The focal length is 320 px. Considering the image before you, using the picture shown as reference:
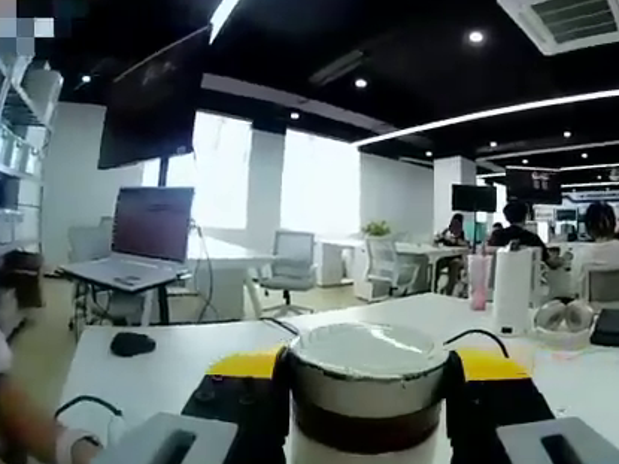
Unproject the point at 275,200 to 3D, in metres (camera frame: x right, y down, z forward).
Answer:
(-0.539, -0.482, 4.904)

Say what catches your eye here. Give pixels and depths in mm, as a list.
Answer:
- cup lid (367, 387): 84 mm
- mouse (132, 343): 519 mm
- laptop (146, 242): 873 mm

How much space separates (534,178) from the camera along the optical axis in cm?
232.7

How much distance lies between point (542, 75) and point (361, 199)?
3618 millimetres

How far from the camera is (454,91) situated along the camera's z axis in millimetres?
3469

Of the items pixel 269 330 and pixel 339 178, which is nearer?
pixel 269 330

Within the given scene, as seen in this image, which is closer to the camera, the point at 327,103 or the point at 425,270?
the point at 425,270

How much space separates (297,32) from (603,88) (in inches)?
142.46

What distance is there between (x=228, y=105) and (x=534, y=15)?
4.144 meters

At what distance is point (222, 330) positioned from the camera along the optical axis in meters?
0.716

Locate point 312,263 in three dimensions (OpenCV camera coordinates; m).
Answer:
(0.027, 0.317, 3.204)

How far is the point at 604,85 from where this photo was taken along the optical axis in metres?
2.153

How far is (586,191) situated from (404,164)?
3.804 m

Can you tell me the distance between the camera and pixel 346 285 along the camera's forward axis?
15.064 feet

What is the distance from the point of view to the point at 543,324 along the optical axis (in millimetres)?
579

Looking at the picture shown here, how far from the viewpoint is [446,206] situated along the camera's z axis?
541.1cm

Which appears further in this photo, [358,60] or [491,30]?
[358,60]

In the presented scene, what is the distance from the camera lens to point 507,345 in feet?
1.863
